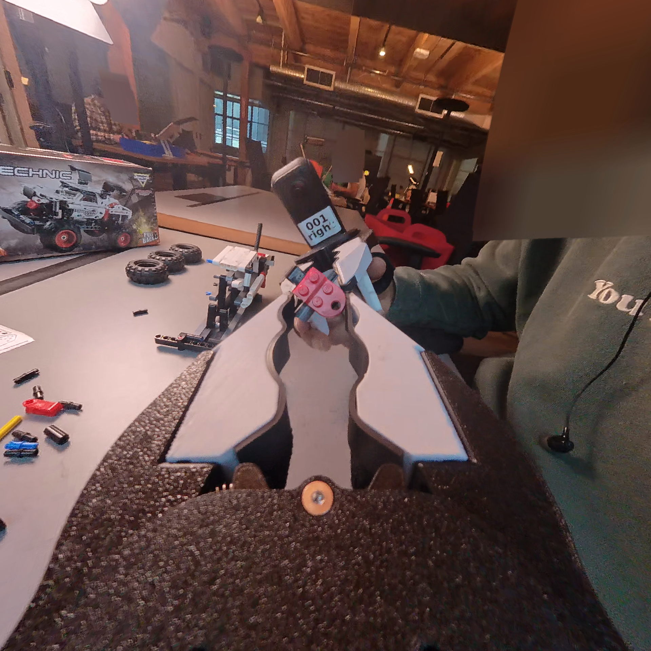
the spot at (59, 213) vs the spot at (372, 46) farther: the spot at (372, 46)
the spot at (333, 248) range from camera: 26.1 cm
the spot at (426, 348) observed depth: 37.9 cm
more distant: the spot at (294, 343) or the spot at (293, 230): the spot at (293, 230)
